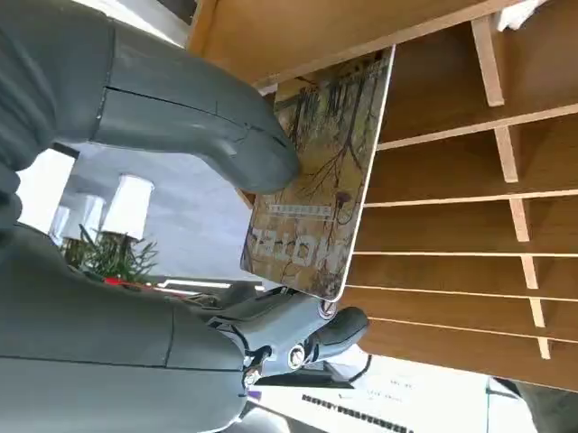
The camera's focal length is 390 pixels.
1. Not the pixel distance, the real one: how far is the surface at 484,339 from the surface at 391,375?
Options: 412.6 inches | 205.8 inches | 827.4 inches | 1659.2 inches
205.8 inches
2. In the actual world, the surface at 491,325 is how far from the surface at 502,346?
Options: 0.4 inches | 0.6 inches | 0.3 inches | 1.0 inches
1.0 inches
3. Based on this photo, what's the distance between the surface at 372,303 and the surface at 482,287?
Options: 1.7 inches | 2.9 inches
2.9 inches
4. So how far away from us is the surface at 391,375 in this picture?
Options: 193.3 inches | 66.6 inches | 39.1 inches | 113.5 inches
193.3 inches
